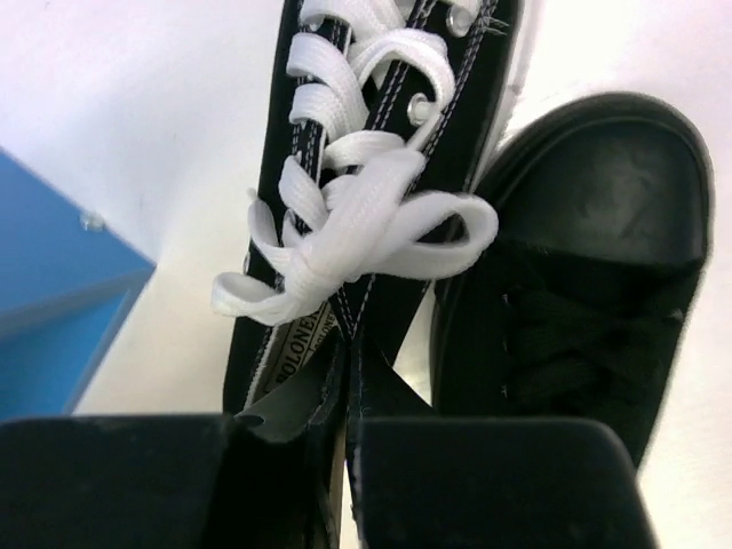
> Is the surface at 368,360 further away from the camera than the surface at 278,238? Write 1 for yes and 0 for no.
0
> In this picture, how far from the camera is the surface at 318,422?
Its depth is about 7.2cm.
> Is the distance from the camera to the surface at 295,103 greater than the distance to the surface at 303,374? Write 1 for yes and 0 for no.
1
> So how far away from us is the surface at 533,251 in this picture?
Maybe 14.9cm.
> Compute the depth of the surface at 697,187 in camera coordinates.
Roughly 13.9cm from the viewpoint.
